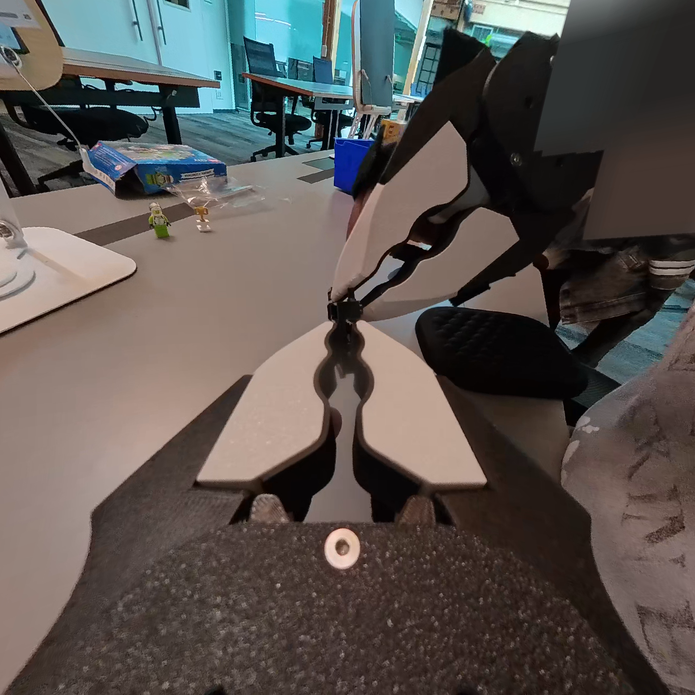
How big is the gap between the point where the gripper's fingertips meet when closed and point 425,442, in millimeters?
81

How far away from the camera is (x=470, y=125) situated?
5.13 inches

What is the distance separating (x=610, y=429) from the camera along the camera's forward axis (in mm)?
208

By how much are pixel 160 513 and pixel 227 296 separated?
313 millimetres

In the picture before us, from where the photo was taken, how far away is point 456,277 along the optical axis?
14.3 centimetres

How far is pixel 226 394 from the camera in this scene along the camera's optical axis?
8.6 centimetres

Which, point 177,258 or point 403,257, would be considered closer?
point 403,257

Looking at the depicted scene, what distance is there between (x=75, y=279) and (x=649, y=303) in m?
1.089

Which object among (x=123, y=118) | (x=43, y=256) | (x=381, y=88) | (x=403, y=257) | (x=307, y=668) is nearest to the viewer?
(x=307, y=668)

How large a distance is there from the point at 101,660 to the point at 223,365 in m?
0.241

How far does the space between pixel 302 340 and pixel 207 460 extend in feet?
0.180

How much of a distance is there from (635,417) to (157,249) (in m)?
0.509

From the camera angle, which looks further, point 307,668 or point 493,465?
point 493,465

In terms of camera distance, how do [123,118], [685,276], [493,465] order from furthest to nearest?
1. [123,118]
2. [685,276]
3. [493,465]

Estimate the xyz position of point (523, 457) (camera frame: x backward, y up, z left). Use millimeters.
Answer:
(-70, -26, -42)

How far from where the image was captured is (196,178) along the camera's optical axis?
0.536m

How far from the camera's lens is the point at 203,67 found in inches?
180.22

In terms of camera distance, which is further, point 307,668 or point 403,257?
point 403,257

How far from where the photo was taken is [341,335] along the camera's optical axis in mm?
135

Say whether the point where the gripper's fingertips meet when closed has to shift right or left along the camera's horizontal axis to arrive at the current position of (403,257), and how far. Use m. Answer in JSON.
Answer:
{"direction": "right", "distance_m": 0.034}

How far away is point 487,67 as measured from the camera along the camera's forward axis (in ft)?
0.416

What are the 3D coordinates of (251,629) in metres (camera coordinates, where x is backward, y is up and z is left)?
(-0.040, -0.039, 0.013)

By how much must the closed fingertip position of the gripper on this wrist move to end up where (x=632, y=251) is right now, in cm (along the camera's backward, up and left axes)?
(-54.3, 21.8, -67.2)

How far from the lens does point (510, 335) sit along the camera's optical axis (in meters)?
0.341

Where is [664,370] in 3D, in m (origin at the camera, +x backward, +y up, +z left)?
(-0.183, -0.014, -0.199)

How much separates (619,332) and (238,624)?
106.1 cm

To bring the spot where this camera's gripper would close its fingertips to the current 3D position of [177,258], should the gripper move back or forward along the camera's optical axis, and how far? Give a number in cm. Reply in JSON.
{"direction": "forward", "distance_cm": 23.2}
